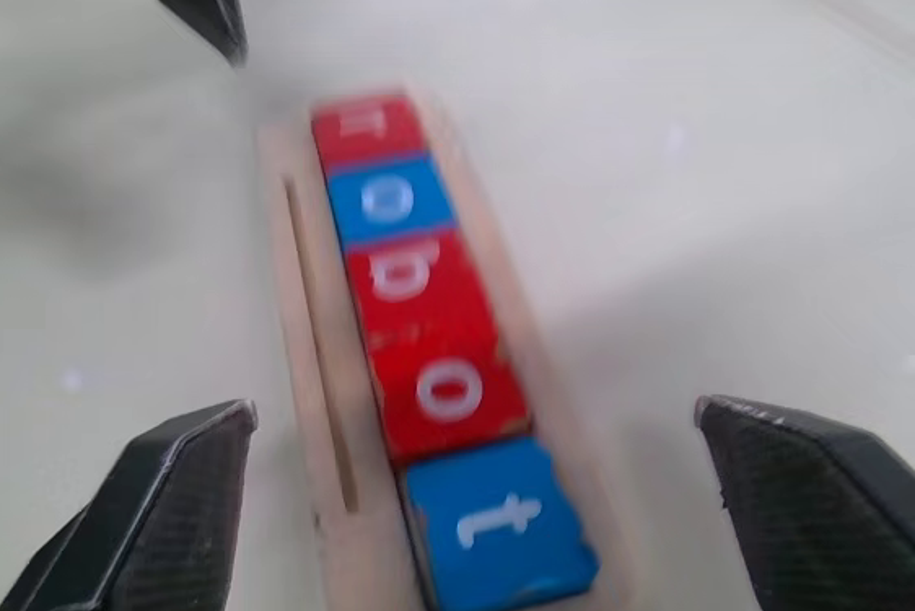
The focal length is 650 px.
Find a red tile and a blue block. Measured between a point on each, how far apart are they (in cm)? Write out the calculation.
Red tile: pixel (367, 129), depth: about 18.7 cm
Blue block: pixel (497, 527), depth: about 11.5 cm
Gap across the image: about 10.2 cm
Depth gap = 18.7 - 11.5 = 7.2 cm
Total distance = sqrt(gap across the image^2 + depth gap^2) = sqrt(10.2^2 + 7.2^2) = 12.5 cm
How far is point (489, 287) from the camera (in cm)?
16.6
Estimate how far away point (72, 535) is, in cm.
6.3
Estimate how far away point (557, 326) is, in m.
0.157
